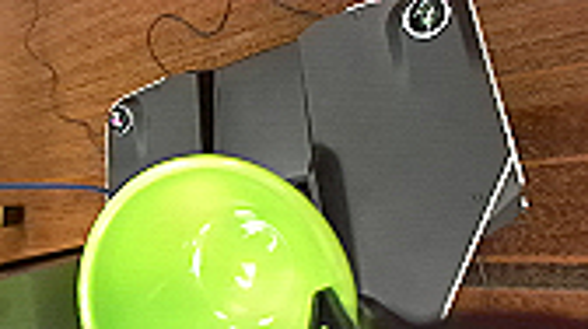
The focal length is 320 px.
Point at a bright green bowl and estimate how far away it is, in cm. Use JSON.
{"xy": [211, 250], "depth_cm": 16.3}
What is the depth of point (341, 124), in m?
0.426
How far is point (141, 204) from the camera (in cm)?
14.2
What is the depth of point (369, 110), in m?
0.415
